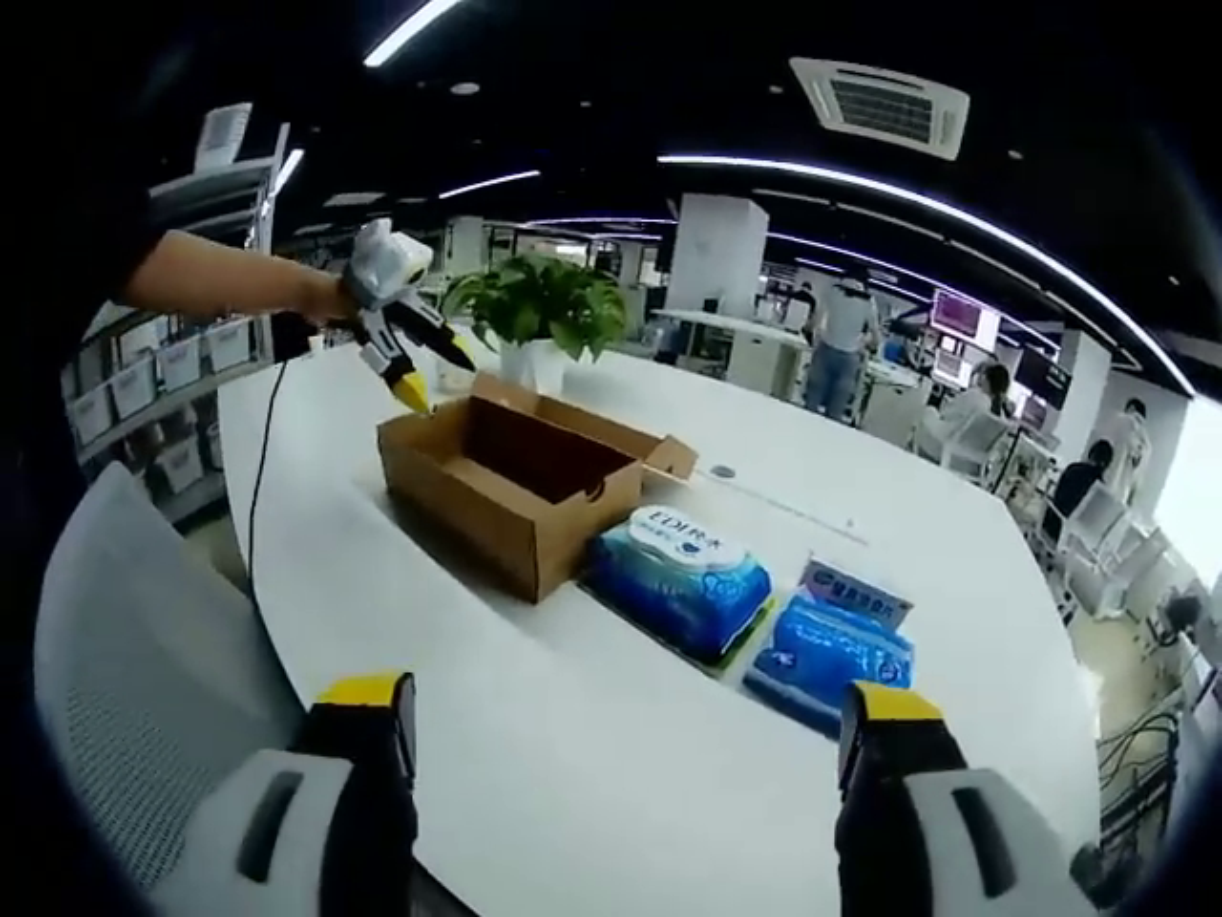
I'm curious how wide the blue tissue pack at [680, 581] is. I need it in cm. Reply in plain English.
Looks like 10.1 cm.
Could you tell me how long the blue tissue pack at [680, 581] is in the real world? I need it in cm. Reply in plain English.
It measures roughly 15.0 cm.
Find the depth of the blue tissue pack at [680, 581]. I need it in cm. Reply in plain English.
Looks like 30.8 cm.
